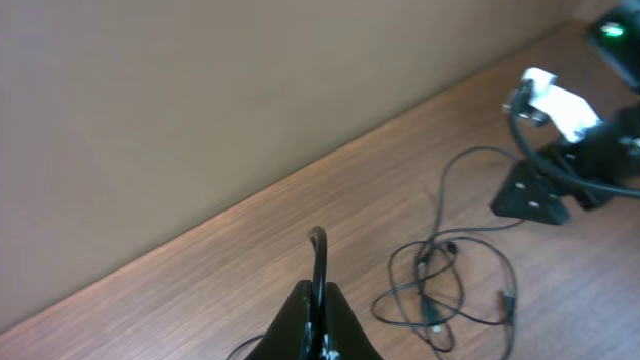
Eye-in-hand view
Query: When you look at this photo, can you tell me which of the two, pixel (127,81) or pixel (29,317), is positioned farther away from the camera that took it?
Result: Pixel (29,317).
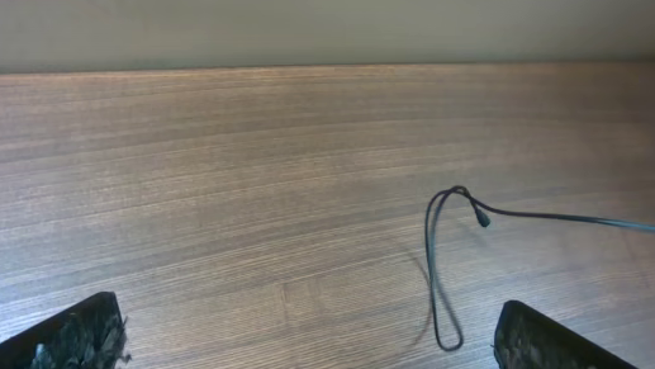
Query: When you look at this photo, can you tell me which of the two, pixel (544,265) or pixel (218,213), is positioned farther away from the camera that took it?
Result: Pixel (544,265).
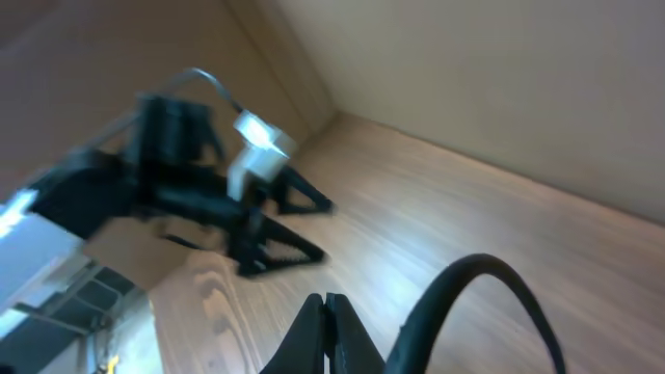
Query: When you look at this photo, can you tell me which of the two, pixel (150,197) or pixel (626,350), is positioned farther away from the camera that took it?
Result: Pixel (626,350).
